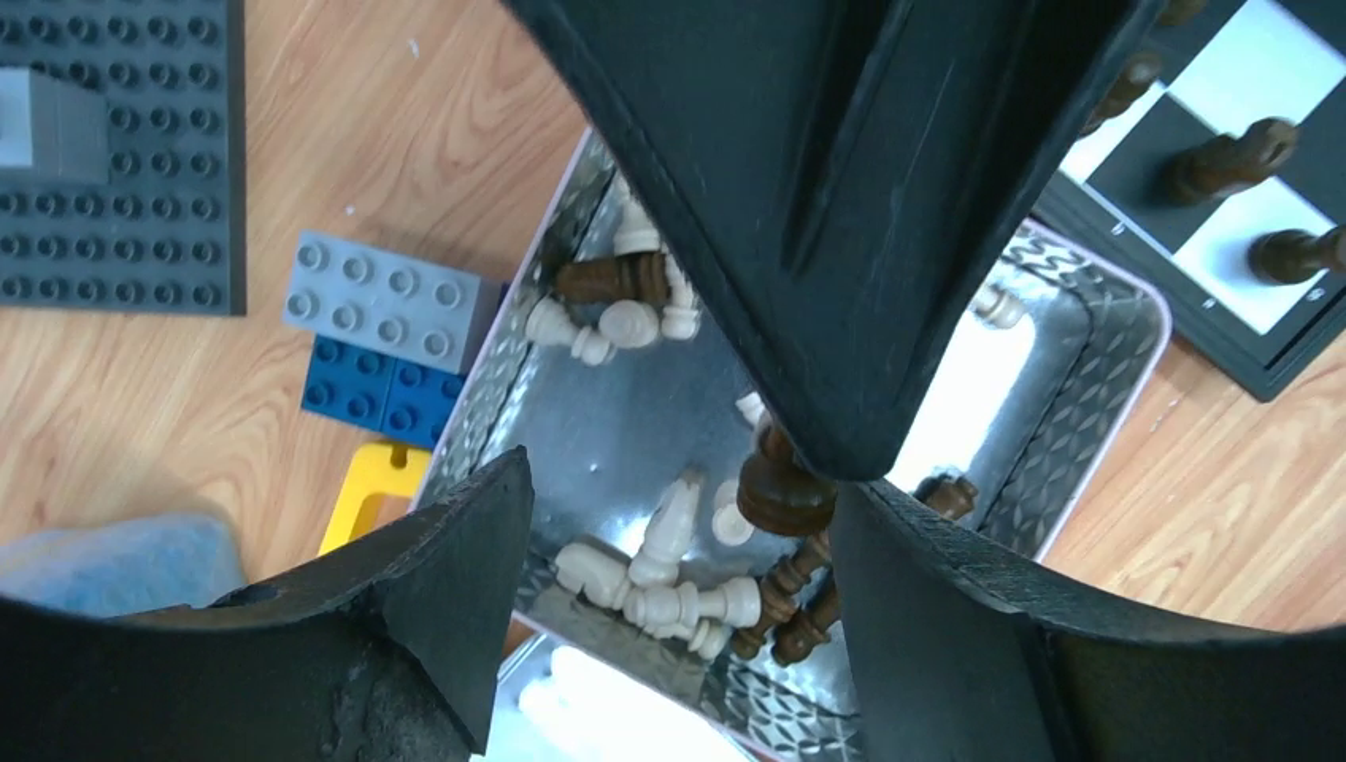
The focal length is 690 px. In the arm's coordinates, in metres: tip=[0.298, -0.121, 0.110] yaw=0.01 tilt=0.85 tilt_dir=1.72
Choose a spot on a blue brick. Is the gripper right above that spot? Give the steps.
Blue brick: pixel (348, 381)
Spot straight below the gripper: (723, 423)
Offset right in the picture ~ -0.132 m
Offset up in the picture ~ 0.013 m
Picture right, in the arm's axes = (cos(yaw), sin(yaw)) = (cos(0.01), sin(0.01)) = (1.000, 0.010)
Picture up, in the arm's axes = (-sin(yaw), cos(yaw)) = (-0.010, 1.000)
Move = offset right * picture right + offset up * picture up = -0.132 * (1.000, 0.010) + 0.013 * (-0.010, 1.000) = (-0.132, 0.012) m
Goal = tip + move = (0.298, -0.121) + (-0.132, 0.012) = (0.166, -0.109) m
Distance to move = sqrt((-0.132)**2 + 0.012**2) = 0.133 m
Lined up (within 0.02 m)? 0.133 >= 0.02, so no
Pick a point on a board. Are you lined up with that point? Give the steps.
Board: pixel (1254, 59)
Spot straight below the gripper: (723, 423)
Offset right in the picture ~ 0.157 m
Offset up in the picture ~ 0.113 m
Picture right, in the arm's axes = (cos(yaw), sin(yaw)) = (cos(0.01), sin(0.01)) = (1.000, 0.010)
Picture up, in the arm's axes = (-sin(yaw), cos(yaw)) = (-0.010, 1.000)
Move = offset right * picture right + offset up * picture up = 0.157 * (1.000, 0.010) + 0.113 * (-0.010, 1.000) = (0.156, 0.115) m
Goal = tip + move = (0.298, -0.121) + (0.156, 0.115) = (0.454, -0.006) m
Distance to move = sqrt(0.156**2 + 0.115**2) = 0.194 m
Lined up (within 0.02 m)? 0.194 >= 0.02, so no
